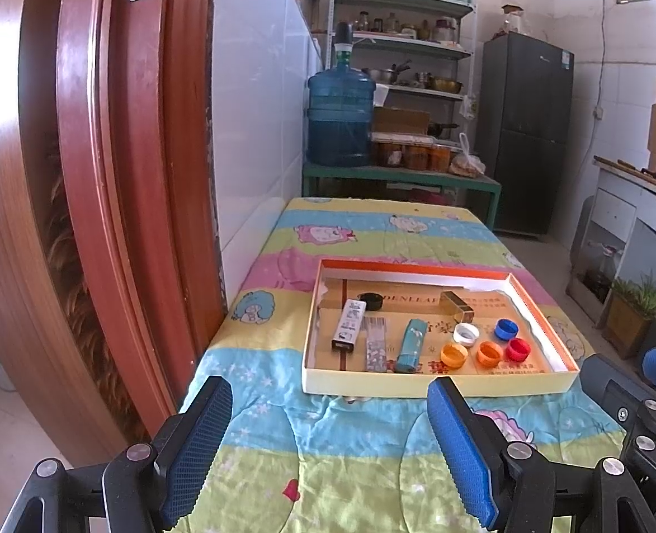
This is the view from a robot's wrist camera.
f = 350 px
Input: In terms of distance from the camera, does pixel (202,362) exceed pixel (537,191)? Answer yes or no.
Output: No.
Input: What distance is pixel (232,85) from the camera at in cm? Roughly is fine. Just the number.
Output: 39
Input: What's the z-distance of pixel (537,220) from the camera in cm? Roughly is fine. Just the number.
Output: 223
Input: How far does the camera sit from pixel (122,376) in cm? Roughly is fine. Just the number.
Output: 40
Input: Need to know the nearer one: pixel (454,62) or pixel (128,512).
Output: pixel (128,512)
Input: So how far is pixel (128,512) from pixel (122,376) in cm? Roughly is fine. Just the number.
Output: 43
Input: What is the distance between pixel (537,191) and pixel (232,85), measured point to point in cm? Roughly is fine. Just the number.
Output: 241
